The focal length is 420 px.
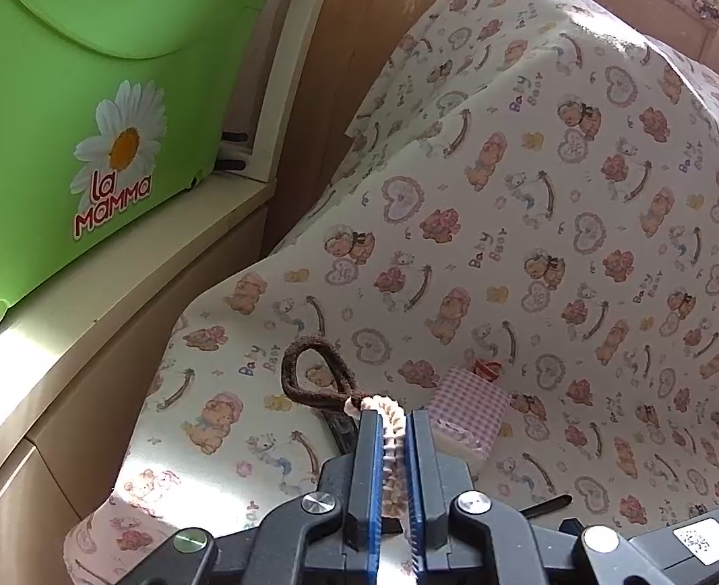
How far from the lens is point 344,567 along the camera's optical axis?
0.208 ft

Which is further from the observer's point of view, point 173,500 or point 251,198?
point 251,198

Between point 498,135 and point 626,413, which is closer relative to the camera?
point 498,135

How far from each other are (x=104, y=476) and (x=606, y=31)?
1.922 ft

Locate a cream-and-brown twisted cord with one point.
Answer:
(318,366)

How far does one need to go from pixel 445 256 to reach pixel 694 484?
34.0 centimetres

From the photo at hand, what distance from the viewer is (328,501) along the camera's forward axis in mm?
78

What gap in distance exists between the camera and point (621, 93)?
26.1 cm

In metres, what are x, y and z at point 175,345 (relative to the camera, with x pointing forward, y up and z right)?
(0.280, -0.037, -0.135)

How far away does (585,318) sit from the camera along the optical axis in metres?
0.332

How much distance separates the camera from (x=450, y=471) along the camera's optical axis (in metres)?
0.089

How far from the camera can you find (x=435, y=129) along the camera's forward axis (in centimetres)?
28.4

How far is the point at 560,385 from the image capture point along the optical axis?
0.348m

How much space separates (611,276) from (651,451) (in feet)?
0.580

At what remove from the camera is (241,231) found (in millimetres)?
482

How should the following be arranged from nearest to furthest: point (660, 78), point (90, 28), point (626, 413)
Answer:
point (90, 28) < point (660, 78) < point (626, 413)

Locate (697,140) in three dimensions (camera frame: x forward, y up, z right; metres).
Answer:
(0.259, 0.142, 0.296)

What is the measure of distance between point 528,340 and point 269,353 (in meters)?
0.221
